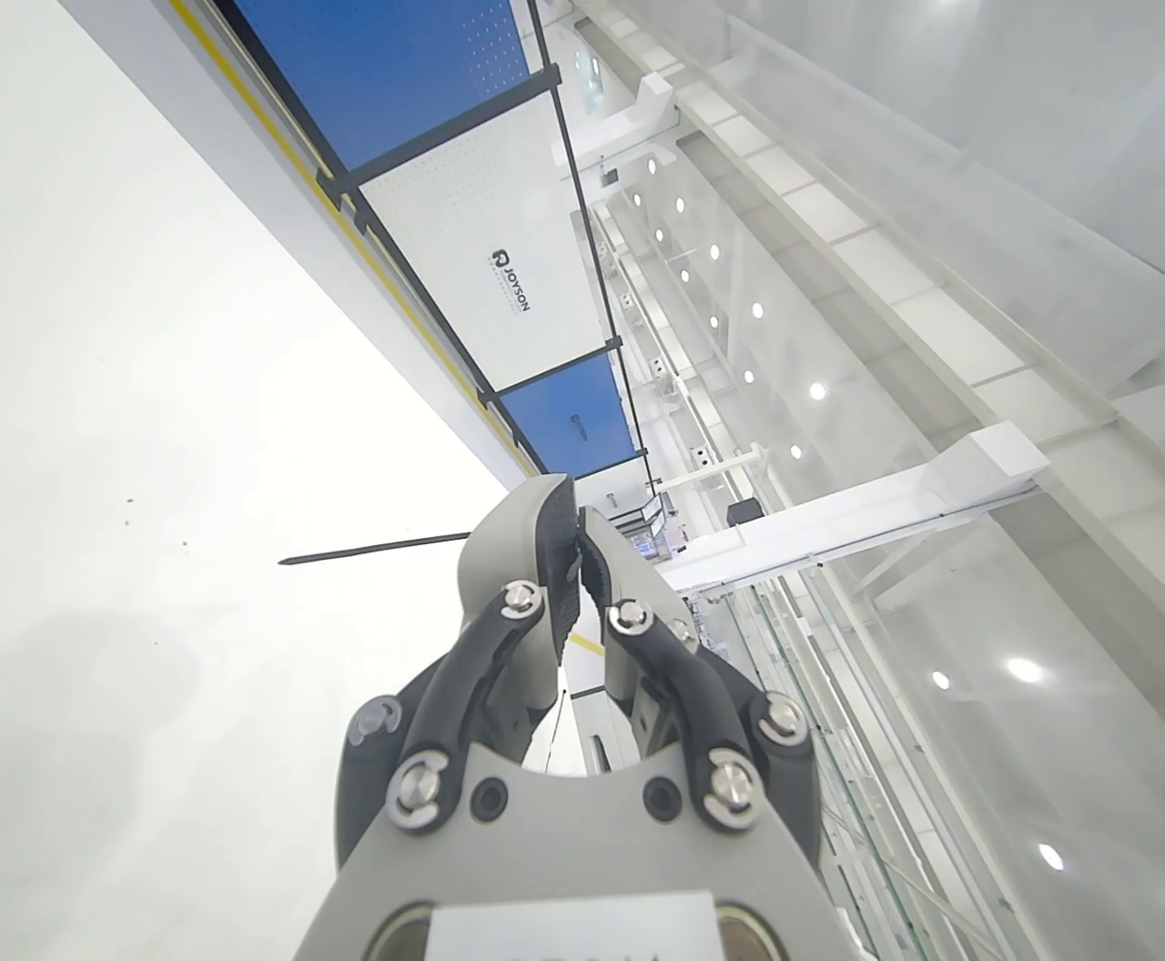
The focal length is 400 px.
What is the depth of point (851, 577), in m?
3.917
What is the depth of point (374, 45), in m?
1.303
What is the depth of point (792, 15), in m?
3.403
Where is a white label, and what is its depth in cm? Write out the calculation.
Position in the image: (644, 925)
Opposite edges: (430, 926), (716, 926)
Span in the image = 716 - 430 = 286 px
True span ≈ 3.3 cm
Distance = focal length × true span / span in the image = 400 × 3.3 / 286 = 4.6 cm
